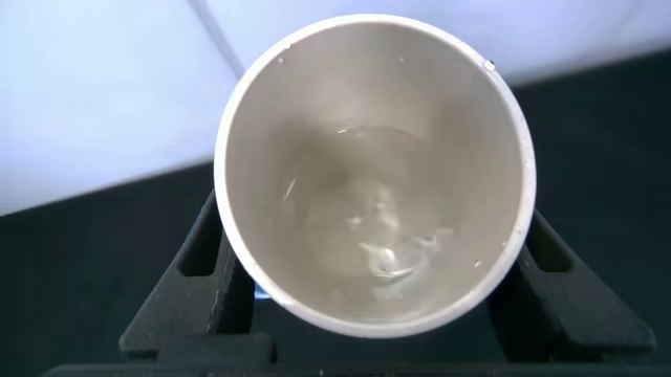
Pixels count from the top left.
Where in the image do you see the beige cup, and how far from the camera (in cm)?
x=374, y=63, 9 cm
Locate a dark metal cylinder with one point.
This photo doesn't show any dark metal cylinder.
